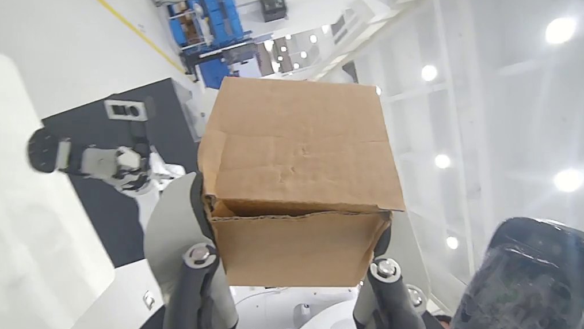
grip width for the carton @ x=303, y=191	7 cm
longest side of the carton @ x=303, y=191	10 cm
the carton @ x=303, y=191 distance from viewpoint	10 cm
